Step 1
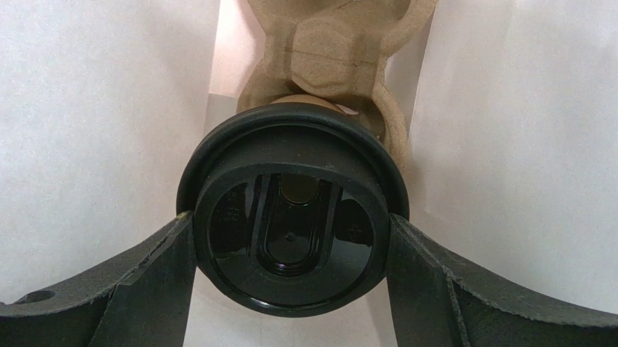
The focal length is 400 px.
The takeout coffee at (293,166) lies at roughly 0.121 meters from the camera.
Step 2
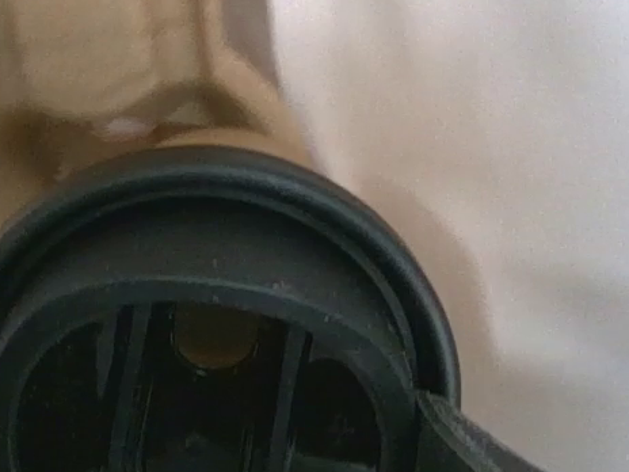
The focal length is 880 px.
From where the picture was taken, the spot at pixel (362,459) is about 0.138 meters away.
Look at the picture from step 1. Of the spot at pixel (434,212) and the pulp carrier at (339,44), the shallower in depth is the pulp carrier at (339,44).
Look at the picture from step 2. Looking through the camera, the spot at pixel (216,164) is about 0.136 meters away.
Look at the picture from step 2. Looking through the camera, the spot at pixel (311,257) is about 0.133 meters away.
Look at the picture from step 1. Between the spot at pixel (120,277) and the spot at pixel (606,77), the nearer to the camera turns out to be the spot at pixel (120,277).
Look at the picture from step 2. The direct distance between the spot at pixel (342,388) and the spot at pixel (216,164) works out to 0.039 meters.
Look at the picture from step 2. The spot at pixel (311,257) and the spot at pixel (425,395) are 0.028 meters apart.
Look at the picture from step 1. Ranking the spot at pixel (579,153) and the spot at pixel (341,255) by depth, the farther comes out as the spot at pixel (579,153).
